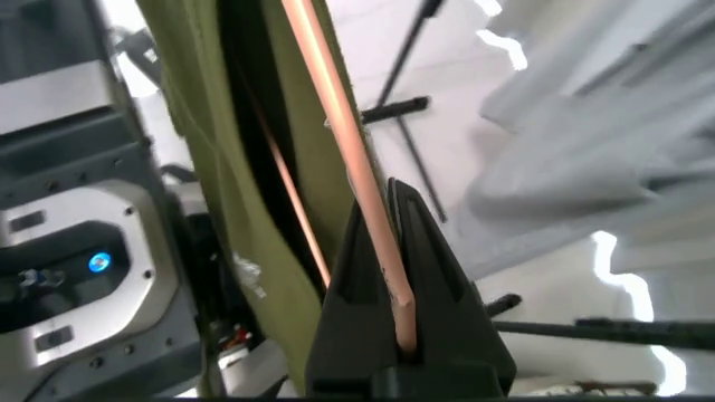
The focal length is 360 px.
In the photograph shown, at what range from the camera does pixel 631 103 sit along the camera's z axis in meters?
0.388

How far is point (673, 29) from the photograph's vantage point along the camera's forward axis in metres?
0.378

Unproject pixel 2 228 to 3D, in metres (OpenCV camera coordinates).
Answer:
(-0.303, 0.024, 0.302)

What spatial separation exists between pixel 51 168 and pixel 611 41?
0.699 m

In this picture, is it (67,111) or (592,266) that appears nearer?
(67,111)

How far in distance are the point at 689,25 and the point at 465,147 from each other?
3.016 ft

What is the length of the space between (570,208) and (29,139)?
559 millimetres

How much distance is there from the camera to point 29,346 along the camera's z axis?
0.282 meters

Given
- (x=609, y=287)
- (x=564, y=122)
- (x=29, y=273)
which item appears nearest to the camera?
(x=29, y=273)

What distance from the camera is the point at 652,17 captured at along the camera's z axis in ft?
1.533

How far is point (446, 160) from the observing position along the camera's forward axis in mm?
1249

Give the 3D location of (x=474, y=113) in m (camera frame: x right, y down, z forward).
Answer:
(0.435, -0.323, 1.323)

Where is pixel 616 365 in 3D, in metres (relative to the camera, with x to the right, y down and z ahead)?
(0.852, 0.542, 1.159)

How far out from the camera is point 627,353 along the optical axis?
117.3cm

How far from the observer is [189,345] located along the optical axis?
30.7 cm

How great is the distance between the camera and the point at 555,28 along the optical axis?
1.224m

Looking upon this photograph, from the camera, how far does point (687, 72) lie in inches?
13.29

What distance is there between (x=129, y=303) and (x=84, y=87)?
0.668 feet

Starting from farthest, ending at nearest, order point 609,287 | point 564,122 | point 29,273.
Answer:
point 609,287 → point 564,122 → point 29,273

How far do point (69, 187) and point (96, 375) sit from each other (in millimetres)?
173

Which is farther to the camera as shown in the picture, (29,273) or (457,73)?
(457,73)

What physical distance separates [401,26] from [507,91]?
673 millimetres

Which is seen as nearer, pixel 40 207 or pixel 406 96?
pixel 40 207
